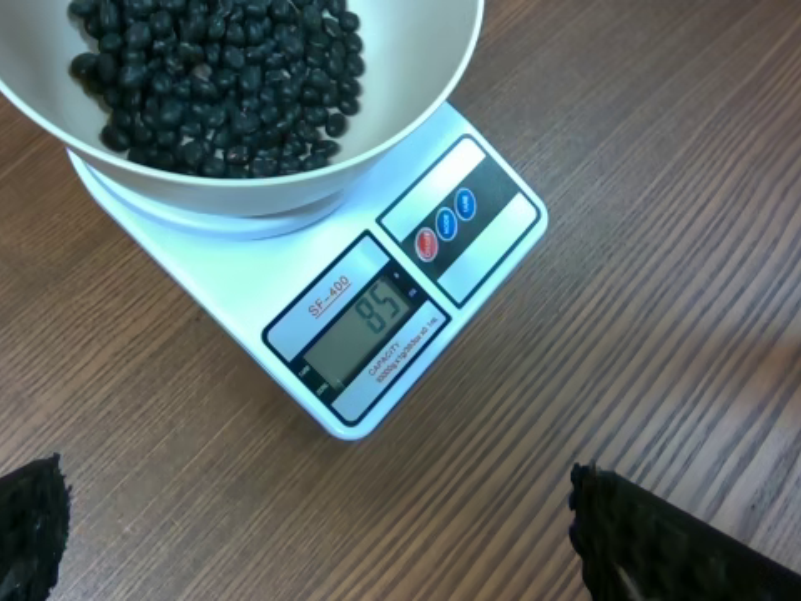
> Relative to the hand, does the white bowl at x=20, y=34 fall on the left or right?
left
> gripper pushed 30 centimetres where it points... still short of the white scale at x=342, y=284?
no
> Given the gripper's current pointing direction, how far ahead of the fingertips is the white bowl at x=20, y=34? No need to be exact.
around 5 inches
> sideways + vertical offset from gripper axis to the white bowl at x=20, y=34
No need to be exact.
left 4 inches / up 3 inches
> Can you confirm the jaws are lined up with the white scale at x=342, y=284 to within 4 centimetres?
yes
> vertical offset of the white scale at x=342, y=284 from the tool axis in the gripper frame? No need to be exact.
down 1 inch
